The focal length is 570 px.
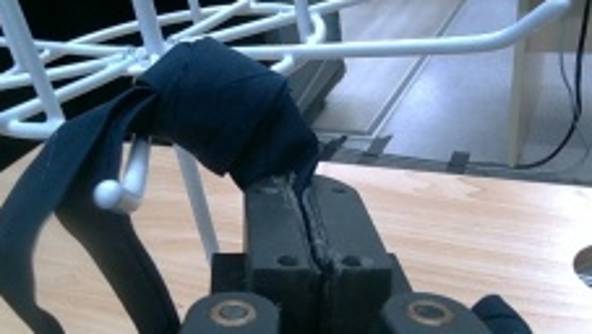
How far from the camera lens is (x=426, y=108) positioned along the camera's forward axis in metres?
1.94

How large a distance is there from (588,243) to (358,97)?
1.75 m

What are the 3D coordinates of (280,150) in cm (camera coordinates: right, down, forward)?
(-0.3, -0.3, 10.9)

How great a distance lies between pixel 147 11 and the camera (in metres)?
0.16

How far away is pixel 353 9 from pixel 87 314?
9.264ft

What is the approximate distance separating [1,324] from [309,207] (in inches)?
13.78

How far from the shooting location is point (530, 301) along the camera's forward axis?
32.9 cm

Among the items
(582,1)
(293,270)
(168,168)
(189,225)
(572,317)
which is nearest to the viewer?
(293,270)

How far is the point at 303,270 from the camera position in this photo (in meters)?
0.08

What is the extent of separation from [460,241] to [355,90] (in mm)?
1802

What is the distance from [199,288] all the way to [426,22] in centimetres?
250.2

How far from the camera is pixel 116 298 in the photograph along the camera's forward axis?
1.231 feet

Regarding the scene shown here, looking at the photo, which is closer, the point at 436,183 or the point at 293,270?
the point at 293,270

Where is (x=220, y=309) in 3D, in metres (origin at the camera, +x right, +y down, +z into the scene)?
(-0.010, 0.018, 0.071)

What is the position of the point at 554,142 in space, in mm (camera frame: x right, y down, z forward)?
(718, -66, 1649)

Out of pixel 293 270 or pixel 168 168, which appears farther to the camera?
pixel 168 168

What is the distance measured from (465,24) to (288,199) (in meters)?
2.65

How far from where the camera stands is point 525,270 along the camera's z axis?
0.35 m

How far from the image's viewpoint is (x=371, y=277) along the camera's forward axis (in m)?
0.08

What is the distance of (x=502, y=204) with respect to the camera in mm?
409

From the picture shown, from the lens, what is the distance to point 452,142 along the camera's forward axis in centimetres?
172.6

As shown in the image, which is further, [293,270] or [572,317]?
[572,317]

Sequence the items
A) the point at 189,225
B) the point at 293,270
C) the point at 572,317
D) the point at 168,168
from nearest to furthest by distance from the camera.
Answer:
the point at 293,270, the point at 572,317, the point at 189,225, the point at 168,168
